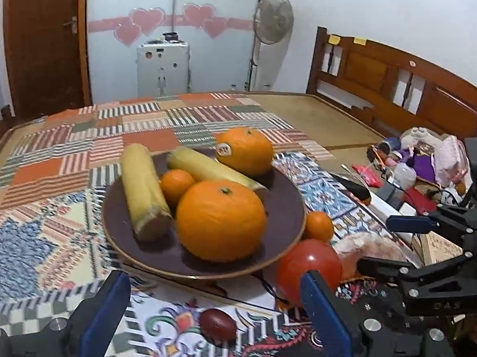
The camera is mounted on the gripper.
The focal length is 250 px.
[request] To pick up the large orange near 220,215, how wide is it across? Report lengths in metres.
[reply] ~0.064m
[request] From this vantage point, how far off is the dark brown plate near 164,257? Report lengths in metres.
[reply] ~0.191m
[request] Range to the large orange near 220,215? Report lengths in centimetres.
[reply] ~16.3cm
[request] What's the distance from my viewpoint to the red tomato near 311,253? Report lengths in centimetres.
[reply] ~16.0cm
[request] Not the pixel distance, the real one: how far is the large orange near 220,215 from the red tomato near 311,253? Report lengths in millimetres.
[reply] ~67mm
